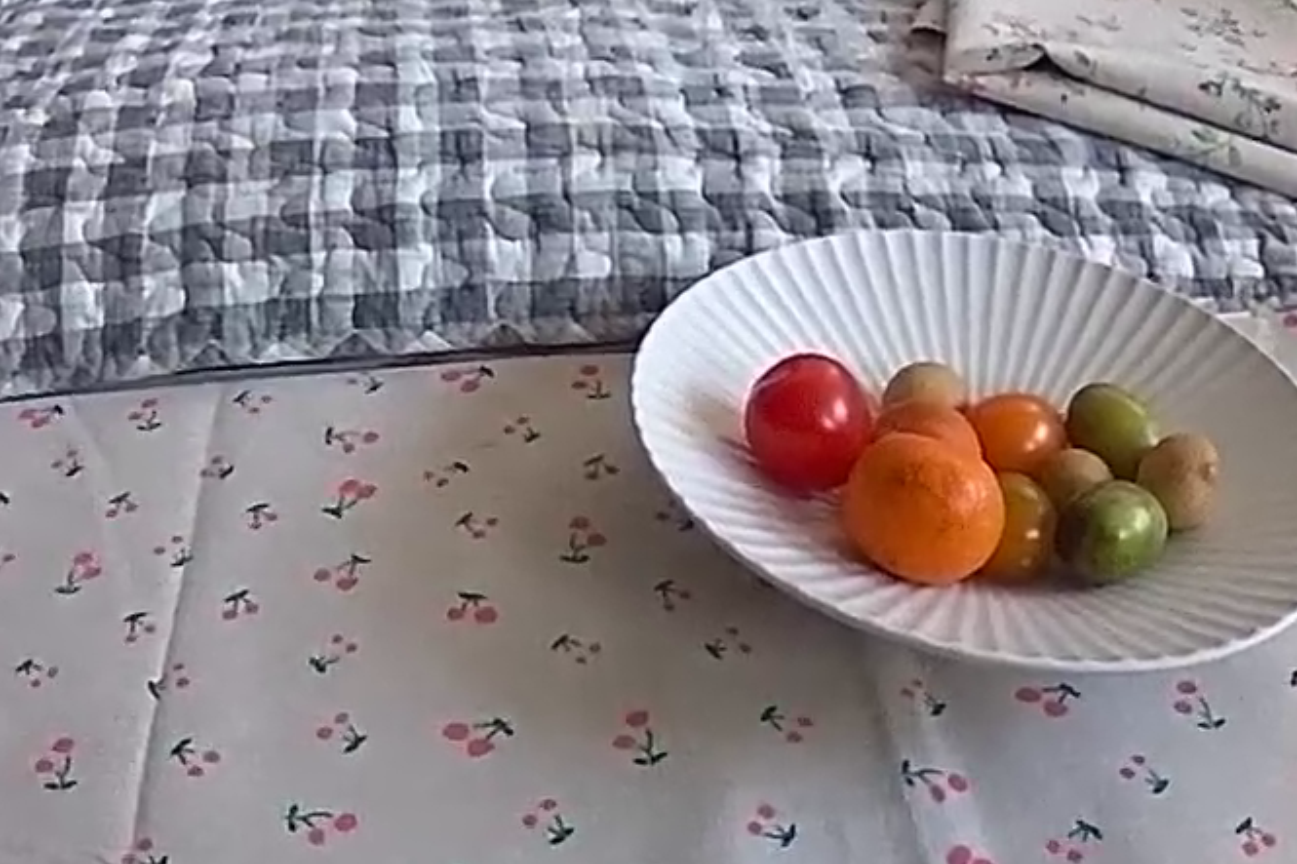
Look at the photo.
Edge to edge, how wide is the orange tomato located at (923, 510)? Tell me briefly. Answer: I'd estimate 4.3 cm.
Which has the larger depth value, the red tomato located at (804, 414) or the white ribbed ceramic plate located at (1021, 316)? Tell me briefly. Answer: Looks like the white ribbed ceramic plate.
